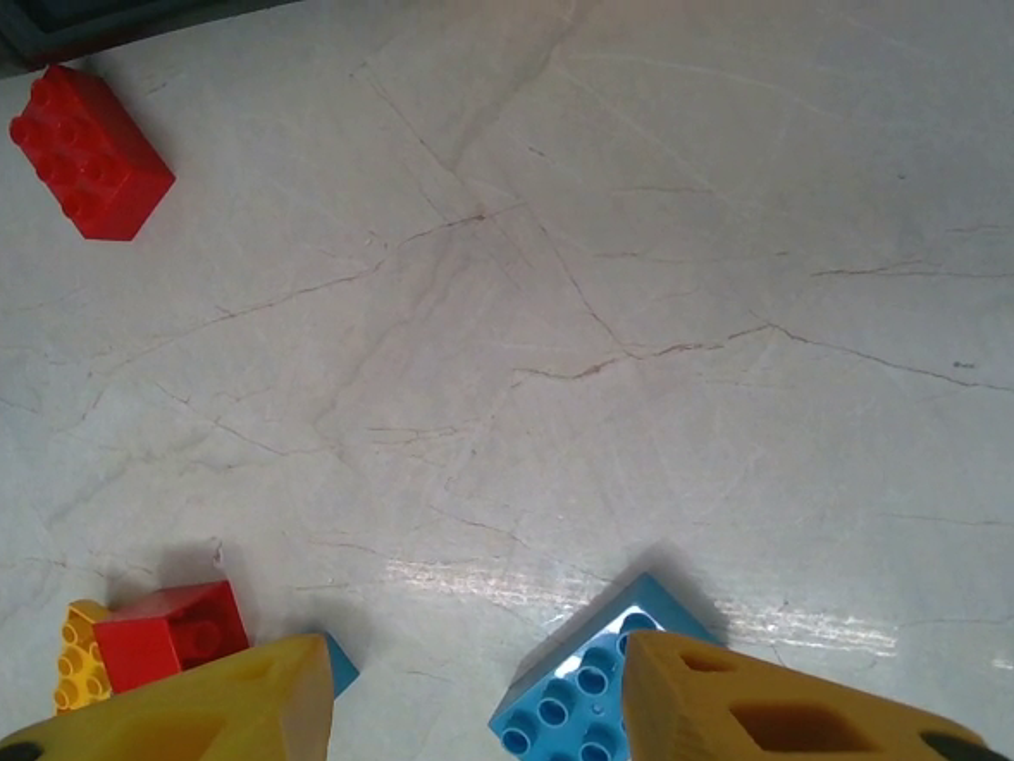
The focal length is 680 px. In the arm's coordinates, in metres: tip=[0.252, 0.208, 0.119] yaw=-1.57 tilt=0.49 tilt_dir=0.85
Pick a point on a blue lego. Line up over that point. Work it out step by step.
Blue lego: pixel (593, 698)
Going straight down, the gripper lands at: (614, 488)
Offset right in the image ~ -0.001 m
Offset up in the image ~ -0.054 m
Image right, in the arm's axes = (cos(yaw), sin(yaw)) = (cos(-1.57), sin(-1.57)) = (0.001, -1.000)
Image up, in the arm's axes = (-sin(yaw), cos(yaw)) = (1.000, 0.001)
Move = offset right * image right + offset up * image up = -0.001 * (0.001, -1.000) + (-0.054) * (1.000, 0.001) = (-0.054, 0.001) m
Goal = tip + move = (0.252, 0.208) + (-0.054, 0.001) = (0.198, 0.209) m
Length of the move = sqrt((-0.054)**2 + 0.001**2) = 0.054 m
Lined up before the move (within 0.02 m)? 0.054 >= 0.02, so no
